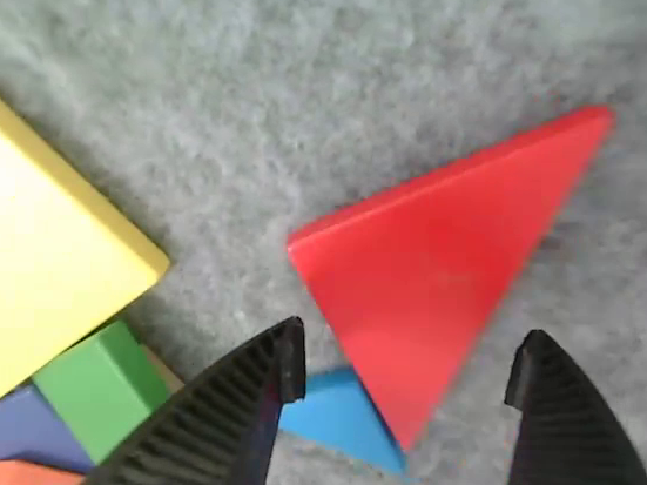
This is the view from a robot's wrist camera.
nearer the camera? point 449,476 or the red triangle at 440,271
The red triangle at 440,271 is nearer.
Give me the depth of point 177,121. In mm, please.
It's about 114 mm away.
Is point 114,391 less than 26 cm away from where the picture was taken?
Yes
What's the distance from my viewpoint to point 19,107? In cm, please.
Maybe 11.6 cm.
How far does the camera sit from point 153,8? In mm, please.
104 mm, roughly.
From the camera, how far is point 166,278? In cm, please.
That's 13.5 cm.
